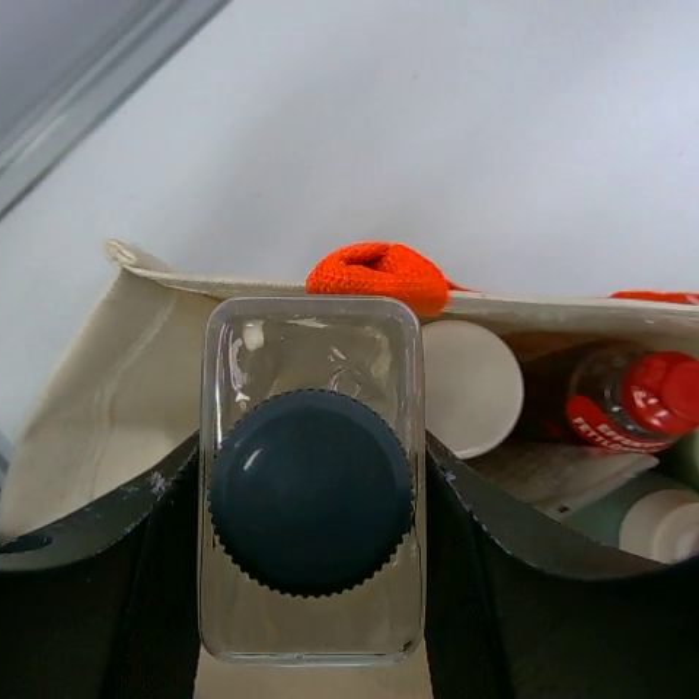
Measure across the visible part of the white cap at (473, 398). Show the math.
Physical size ≈ 4.5 cm
Edges: (471, 324), (476, 455)
Size in pixels = √((476 - 471)² + (455 - 324)²) = 131 px
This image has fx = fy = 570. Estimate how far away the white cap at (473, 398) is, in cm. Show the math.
Depth = focal length · physical size / size in pixels = 570 · 4.5 / 131 = 19.6 cm
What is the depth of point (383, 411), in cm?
12.6
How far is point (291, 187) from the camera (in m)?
0.427
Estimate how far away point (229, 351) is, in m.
0.127
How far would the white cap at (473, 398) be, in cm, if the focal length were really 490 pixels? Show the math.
Depth = focal length · physical size / size in pixels = 490 · 4.5 / 131 = 16.8 cm
